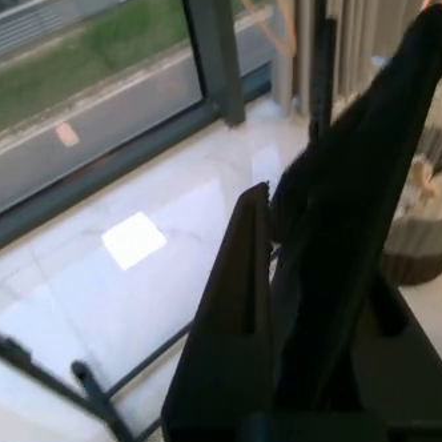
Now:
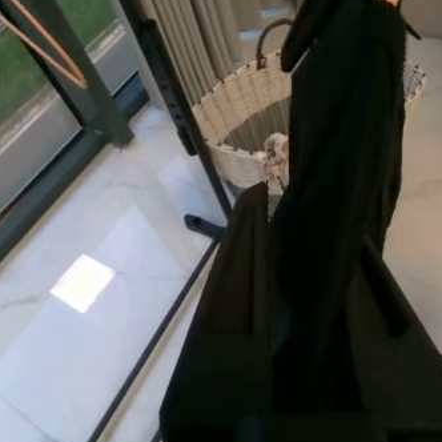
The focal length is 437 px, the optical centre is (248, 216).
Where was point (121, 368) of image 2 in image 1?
[158, 327]
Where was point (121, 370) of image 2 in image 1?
[158, 330]
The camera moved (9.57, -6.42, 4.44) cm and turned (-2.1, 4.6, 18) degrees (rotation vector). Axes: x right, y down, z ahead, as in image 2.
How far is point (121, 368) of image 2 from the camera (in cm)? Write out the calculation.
Same point in image 1: (158, 327)
Lens distortion: small
Corrected for the turn = (158, 327) rotated by (2.1, -4.6, -18) degrees = (159, 340)
Parallax in x = 159 - 121 = 38 px
Pixels from centre = 159 - 248 = -89 px
Depth = (focal length · move right - pixels from centre · move ahead) / parallax = (437 · 9.57 - (-89) · 4.44) / 38 = (4182.09 - (-395.16)) / 38 = 4577.25 / 38 = 120.5 cm
